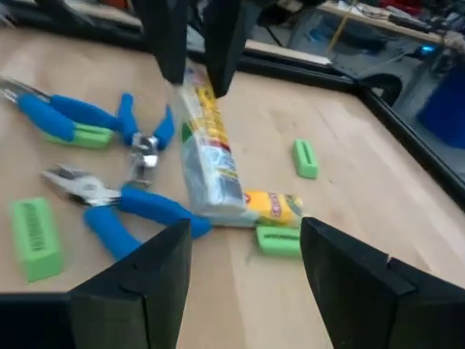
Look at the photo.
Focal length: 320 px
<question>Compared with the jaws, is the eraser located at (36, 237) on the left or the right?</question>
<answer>Left, I think.</answer>
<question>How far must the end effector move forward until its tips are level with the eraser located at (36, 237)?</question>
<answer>7.6 cm or so.</answer>
